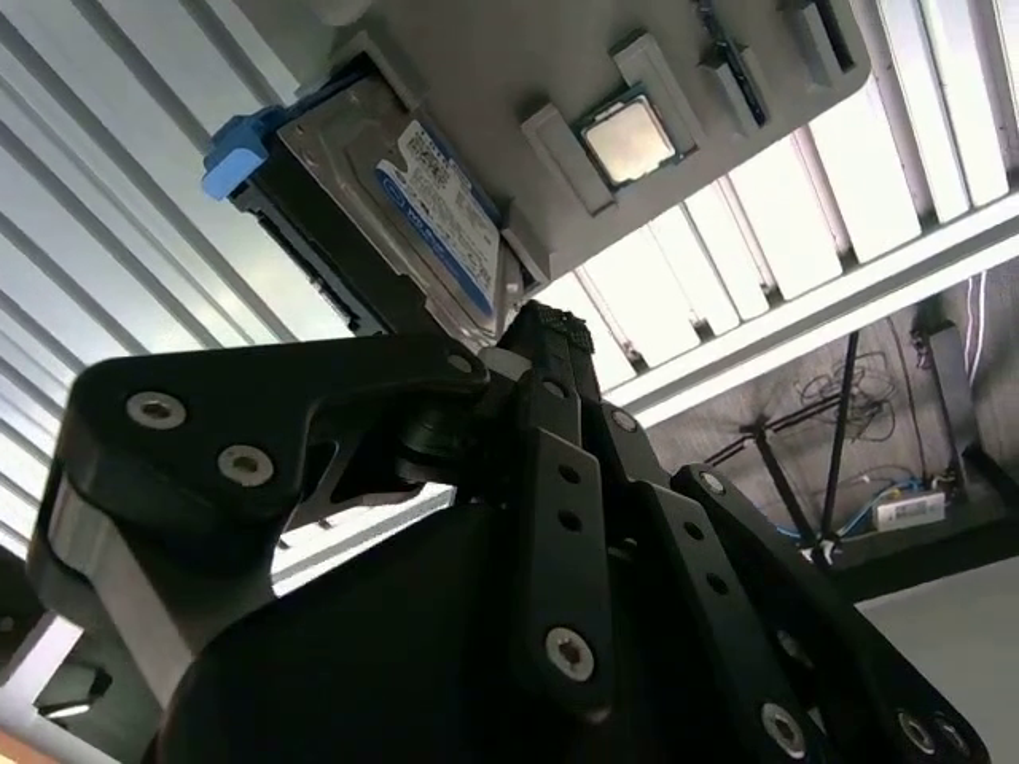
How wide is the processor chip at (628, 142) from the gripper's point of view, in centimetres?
3.1cm

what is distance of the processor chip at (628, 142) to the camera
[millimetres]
277mm

